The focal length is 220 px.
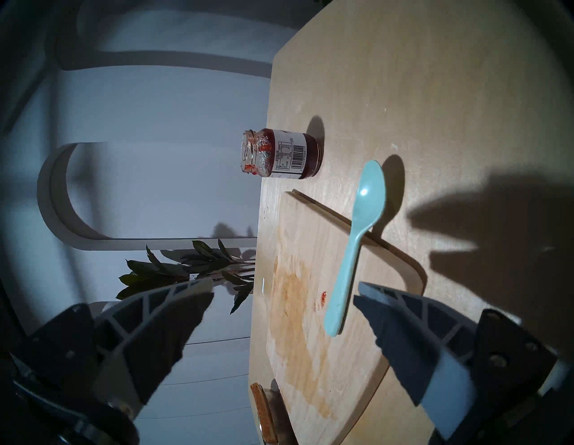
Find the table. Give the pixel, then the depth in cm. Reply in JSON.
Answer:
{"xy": [448, 131], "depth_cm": 11.5}

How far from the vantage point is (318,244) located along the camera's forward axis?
0.766 ft

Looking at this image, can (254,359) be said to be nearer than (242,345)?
Yes

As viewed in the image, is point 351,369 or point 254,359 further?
point 254,359

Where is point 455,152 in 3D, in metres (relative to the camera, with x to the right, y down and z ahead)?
(0.099, -0.041, 0.112)

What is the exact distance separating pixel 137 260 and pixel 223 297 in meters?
0.90

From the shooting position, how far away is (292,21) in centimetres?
145.3

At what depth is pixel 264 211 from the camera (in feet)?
1.71

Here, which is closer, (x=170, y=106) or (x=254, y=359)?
(x=254, y=359)

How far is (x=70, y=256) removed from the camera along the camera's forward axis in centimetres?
141.9

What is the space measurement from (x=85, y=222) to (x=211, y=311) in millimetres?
1419

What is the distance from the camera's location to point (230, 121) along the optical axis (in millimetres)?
1462

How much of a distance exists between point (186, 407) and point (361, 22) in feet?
9.74

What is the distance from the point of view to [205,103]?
137.2 centimetres

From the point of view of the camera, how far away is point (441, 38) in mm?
105

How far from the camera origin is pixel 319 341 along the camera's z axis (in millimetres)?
232

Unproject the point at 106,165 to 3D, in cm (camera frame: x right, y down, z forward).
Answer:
(-133.5, -43.4, 146.3)

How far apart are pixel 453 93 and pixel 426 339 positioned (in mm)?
134
